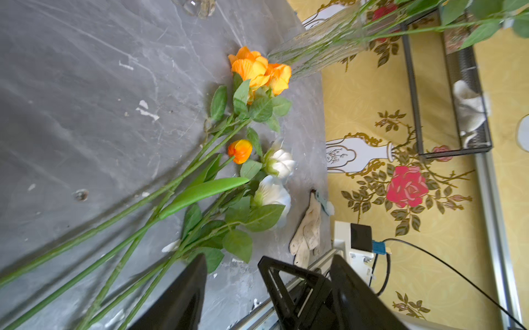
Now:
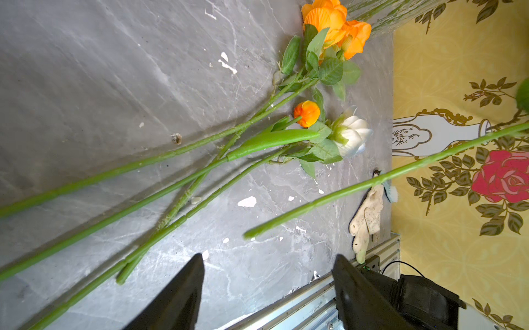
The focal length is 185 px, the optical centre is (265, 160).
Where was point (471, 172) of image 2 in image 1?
[385, 184]
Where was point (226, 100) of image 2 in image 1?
[146, 147]
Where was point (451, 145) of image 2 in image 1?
[370, 162]
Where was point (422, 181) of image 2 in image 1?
[352, 194]
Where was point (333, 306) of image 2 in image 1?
[277, 329]
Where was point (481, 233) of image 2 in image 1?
[396, 234]
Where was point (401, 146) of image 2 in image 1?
[335, 164]
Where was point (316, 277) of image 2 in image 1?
[256, 305]
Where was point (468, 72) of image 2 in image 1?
[375, 104]
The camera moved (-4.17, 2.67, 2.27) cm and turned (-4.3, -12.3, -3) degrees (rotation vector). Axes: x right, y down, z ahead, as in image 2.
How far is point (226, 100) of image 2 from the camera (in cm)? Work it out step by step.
Same point in image 1: (146, 147)
Lens distortion: small
With the camera's turn undone = (146, 147) rotated by (4.3, 12.3, 3) degrees = (196, 130)
Disparity in x = 196 - 226 = -30 px
Pixels from centre = 196 - 265 = -69 px
Depth = (focal length * move right - pixels from centre * move ahead) / disparity = (185 * (-4.17) - (-69) * 2.27) / (-30) = (-771.45 - (-156.63)) / (-30) = -614.82 / (-30) = 20.5 cm
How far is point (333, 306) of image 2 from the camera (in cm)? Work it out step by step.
Same point in image 1: (277, 329)
Lens distortion: small, but non-square pixels can throw off triangulation
Depth: about 34.2 cm
